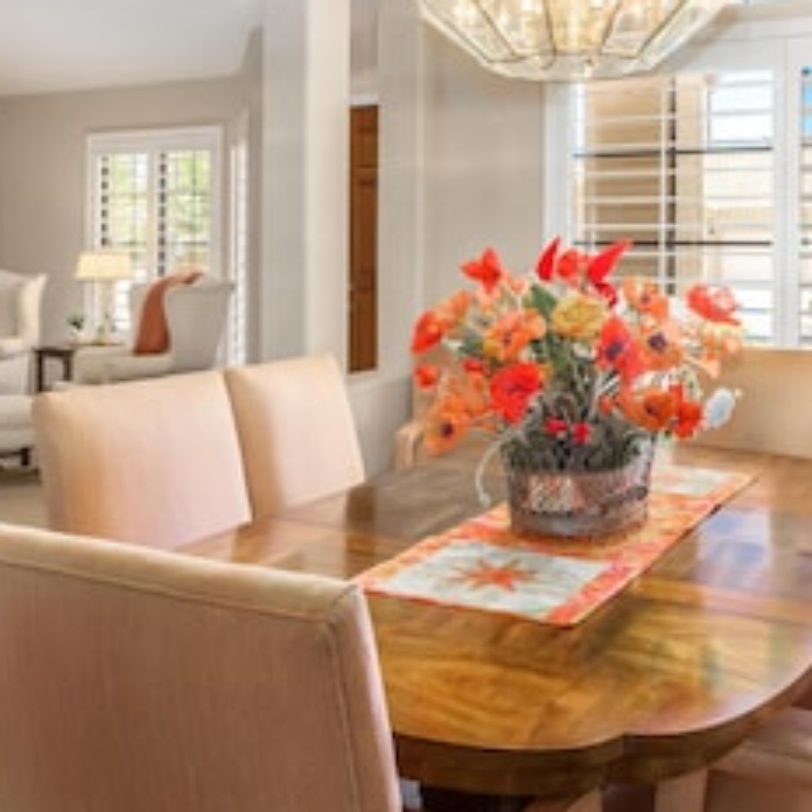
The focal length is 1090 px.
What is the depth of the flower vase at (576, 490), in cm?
193.8
